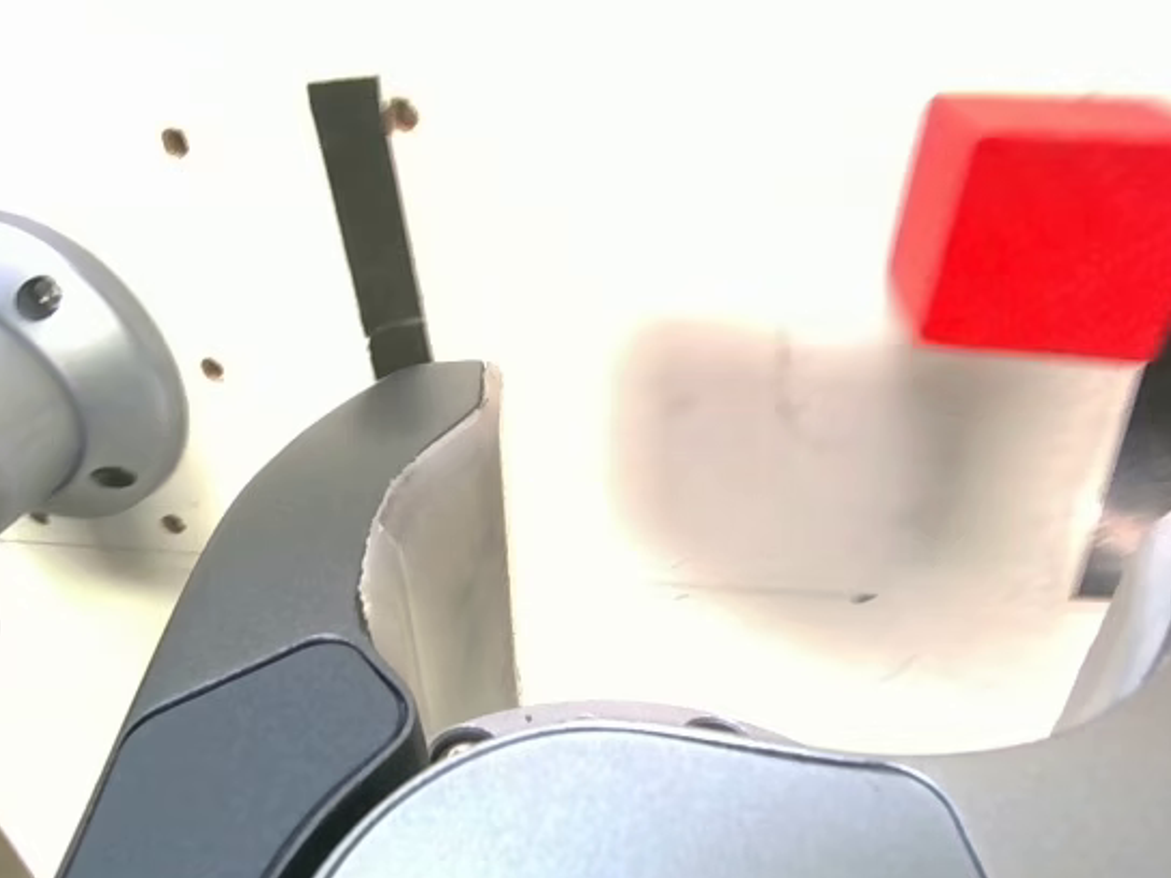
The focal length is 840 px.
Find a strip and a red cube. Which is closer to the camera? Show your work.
Strip: pixel (367, 209), depth ≈ 21.6 cm
Red cube: pixel (1040, 224), depth ≈ 14.4 cm
Depths: 14.4 < 21.6
Closer to the camera: red cube
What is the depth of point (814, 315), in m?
0.20
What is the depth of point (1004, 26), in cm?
16.4
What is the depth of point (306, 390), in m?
0.25
